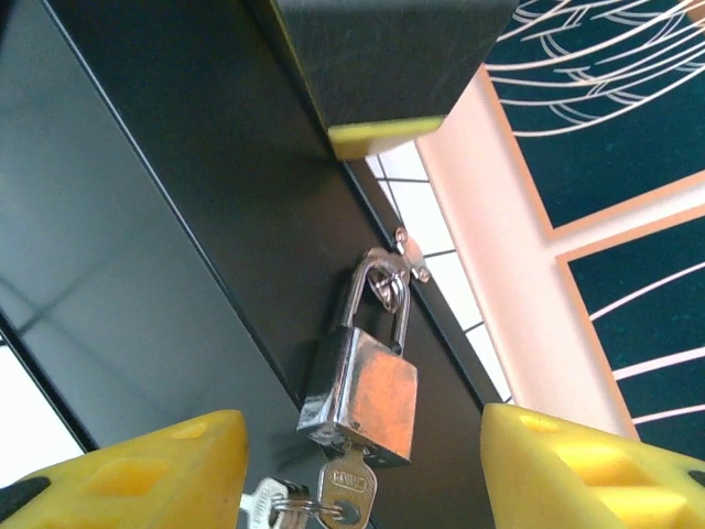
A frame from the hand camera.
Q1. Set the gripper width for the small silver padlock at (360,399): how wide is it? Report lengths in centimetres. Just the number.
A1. 2.8

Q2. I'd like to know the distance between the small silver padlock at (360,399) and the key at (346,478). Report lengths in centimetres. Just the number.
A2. 1.9

